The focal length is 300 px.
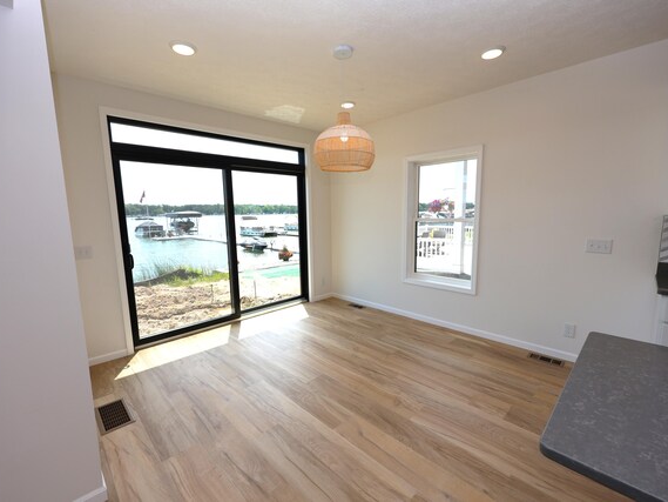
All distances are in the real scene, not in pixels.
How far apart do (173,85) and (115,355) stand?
2836 mm

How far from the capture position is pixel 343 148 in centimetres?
210

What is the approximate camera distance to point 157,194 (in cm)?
337

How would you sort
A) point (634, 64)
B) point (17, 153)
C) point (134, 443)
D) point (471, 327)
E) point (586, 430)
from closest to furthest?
point (586, 430), point (17, 153), point (134, 443), point (634, 64), point (471, 327)

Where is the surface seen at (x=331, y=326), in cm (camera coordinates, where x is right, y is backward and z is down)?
(-2, -394, 99)

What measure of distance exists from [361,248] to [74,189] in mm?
3467

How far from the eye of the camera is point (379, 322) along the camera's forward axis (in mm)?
4035

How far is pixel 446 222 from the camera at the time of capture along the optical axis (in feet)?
12.5

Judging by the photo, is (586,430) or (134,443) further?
(134,443)

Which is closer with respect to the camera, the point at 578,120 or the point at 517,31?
the point at 517,31

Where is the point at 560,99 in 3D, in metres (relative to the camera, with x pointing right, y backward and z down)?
(2.11, -2.73, -1.40)

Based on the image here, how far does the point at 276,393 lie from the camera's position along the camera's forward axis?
8.27ft

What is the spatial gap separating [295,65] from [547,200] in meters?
2.70

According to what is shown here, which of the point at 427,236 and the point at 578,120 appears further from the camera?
the point at 427,236

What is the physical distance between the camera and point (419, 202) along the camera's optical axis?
4.09 m

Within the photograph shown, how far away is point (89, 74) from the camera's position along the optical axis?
2.76 m

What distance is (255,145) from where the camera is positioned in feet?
13.5

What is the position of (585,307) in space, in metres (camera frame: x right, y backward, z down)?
(2.37, -2.77, 0.53)

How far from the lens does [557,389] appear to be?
96.3 inches

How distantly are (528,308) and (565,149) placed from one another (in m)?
1.59

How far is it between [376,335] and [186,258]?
2490 mm

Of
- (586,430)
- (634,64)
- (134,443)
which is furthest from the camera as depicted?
(634,64)

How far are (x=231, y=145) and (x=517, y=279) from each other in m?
3.74
